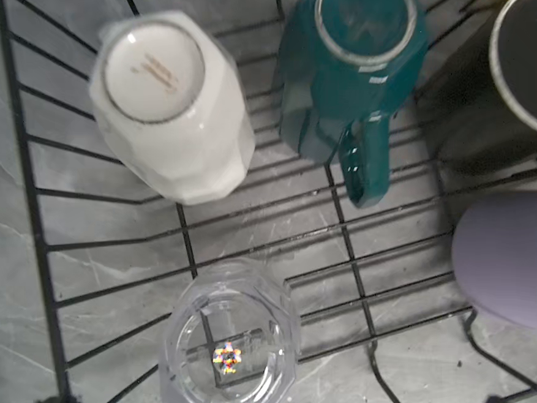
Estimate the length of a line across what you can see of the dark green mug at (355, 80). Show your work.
Real size ≈ 6.9 cm
Edge pixels: (278, 59), (408, 95)
Size in the image = sqrt((408 - 278)^2 + (95 - 59)^2) = 135 px
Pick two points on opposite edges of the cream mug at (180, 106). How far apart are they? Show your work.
Real size ≈ 6.8 cm
Edge pixels: (99, 128), (242, 91)
Size in the image = sqrt((242 - 99)^2 + (128 - 91)^2) = 148 px
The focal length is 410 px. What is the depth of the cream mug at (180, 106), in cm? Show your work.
Distance = focal length * real size / size in the image = 410 * 6.8 / 148 = 18.8 cm
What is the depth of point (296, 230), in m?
0.313
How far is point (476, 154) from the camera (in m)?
0.259
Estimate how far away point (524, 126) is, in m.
0.203
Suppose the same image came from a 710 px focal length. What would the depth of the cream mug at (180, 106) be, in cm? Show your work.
Distance = focal length * real size / size in the image = 710 * 6.8 / 148 = 32.6 cm
